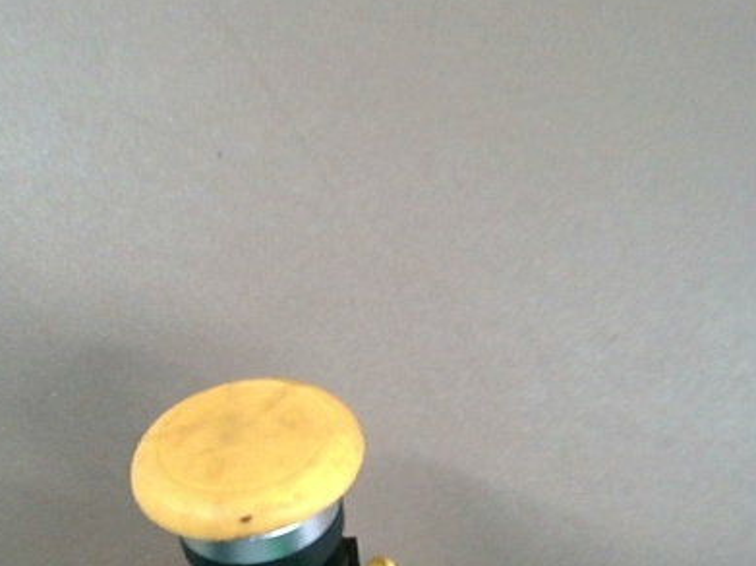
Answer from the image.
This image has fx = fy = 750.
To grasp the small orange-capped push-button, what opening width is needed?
1.5 inches
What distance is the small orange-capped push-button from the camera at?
4.7 inches
